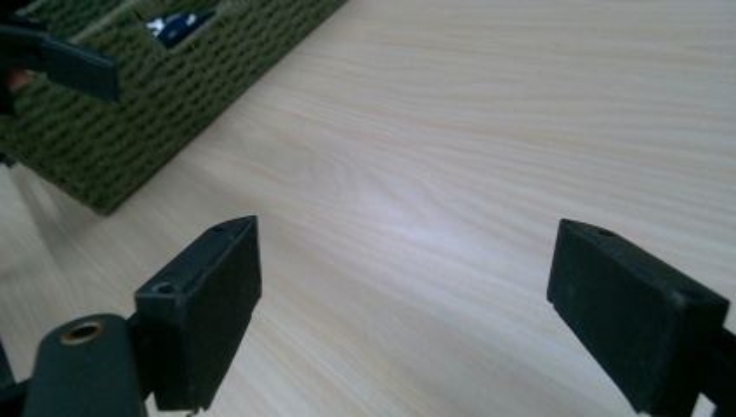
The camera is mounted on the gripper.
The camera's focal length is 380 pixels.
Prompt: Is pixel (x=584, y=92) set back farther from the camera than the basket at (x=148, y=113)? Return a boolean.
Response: false

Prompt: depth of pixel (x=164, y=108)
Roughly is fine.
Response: 35 cm

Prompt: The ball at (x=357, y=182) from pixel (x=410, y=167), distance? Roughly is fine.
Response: I can't find the ball in this picture.

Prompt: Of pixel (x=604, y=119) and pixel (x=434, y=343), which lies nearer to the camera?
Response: pixel (x=434, y=343)

